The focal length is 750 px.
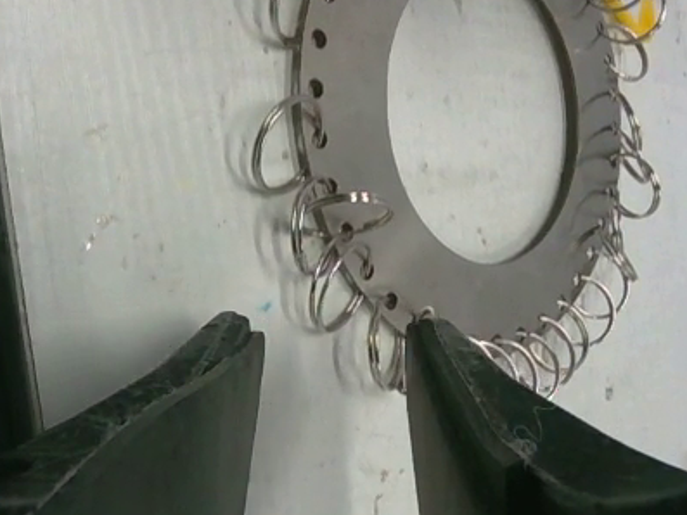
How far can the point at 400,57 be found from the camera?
193mm

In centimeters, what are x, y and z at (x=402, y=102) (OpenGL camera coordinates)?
(1.5, 4.0, -19.4)

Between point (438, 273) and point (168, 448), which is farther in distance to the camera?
point (438, 273)

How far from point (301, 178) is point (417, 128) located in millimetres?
42

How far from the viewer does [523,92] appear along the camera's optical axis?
229 mm

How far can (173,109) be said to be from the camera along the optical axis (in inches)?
5.93

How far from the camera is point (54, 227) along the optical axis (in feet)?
0.445

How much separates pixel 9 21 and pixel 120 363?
65 mm

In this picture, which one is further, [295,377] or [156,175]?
[295,377]

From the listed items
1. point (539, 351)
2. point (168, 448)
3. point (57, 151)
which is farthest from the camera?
point (539, 351)

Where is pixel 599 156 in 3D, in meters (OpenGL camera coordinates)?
(0.088, 0.035, -0.258)

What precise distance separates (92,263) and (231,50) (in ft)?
0.177

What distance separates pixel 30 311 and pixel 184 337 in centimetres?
3.2

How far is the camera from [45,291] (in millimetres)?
135

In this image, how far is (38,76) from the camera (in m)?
0.133

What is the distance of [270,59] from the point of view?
166mm

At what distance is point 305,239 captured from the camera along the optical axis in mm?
174

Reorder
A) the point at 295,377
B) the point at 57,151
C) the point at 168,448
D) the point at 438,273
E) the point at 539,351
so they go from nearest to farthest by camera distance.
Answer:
1. the point at 168,448
2. the point at 57,151
3. the point at 295,377
4. the point at 438,273
5. the point at 539,351

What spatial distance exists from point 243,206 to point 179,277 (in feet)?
0.070

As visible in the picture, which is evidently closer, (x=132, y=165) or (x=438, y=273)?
(x=132, y=165)

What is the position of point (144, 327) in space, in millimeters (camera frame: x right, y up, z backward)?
(-39, -14, -148)

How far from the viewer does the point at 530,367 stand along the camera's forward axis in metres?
0.234

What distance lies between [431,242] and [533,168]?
5.3 centimetres
